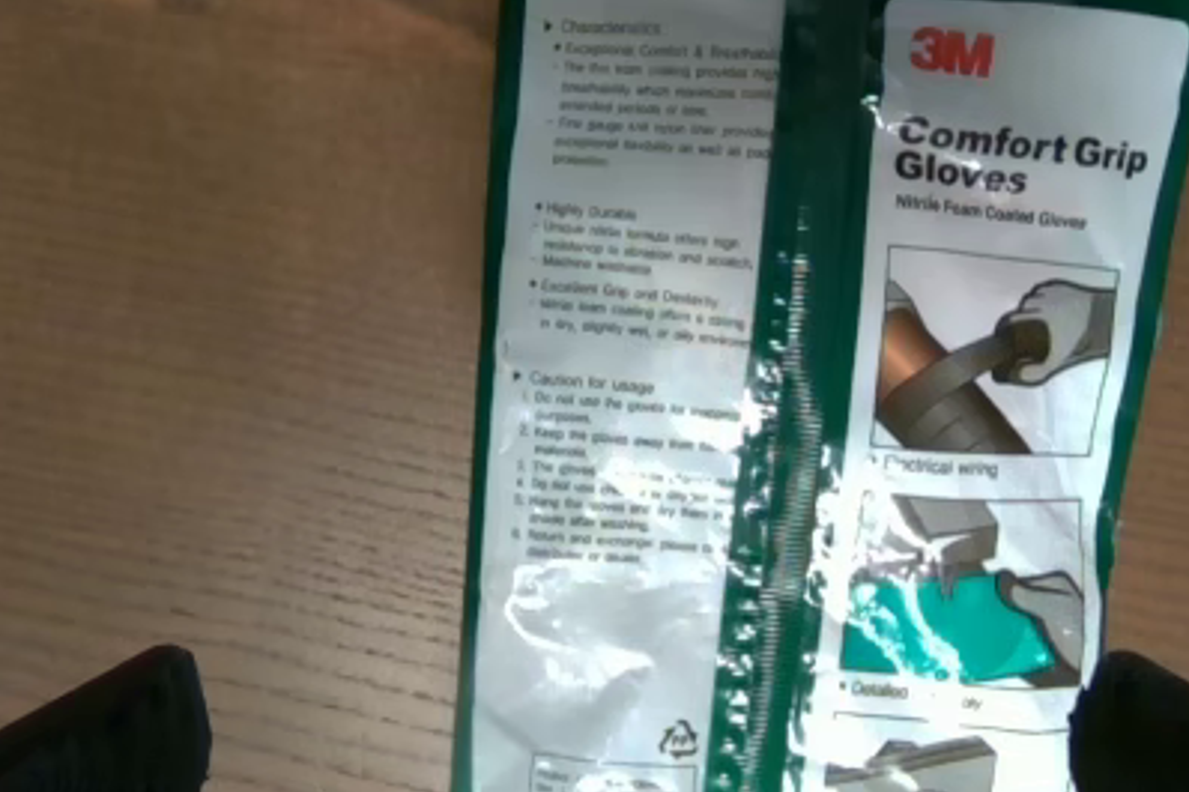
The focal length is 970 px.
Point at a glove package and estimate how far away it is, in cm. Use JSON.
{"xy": [858, 28], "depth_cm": 18.0}
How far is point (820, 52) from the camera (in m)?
0.18
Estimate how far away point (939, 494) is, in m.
0.19
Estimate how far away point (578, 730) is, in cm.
20.0
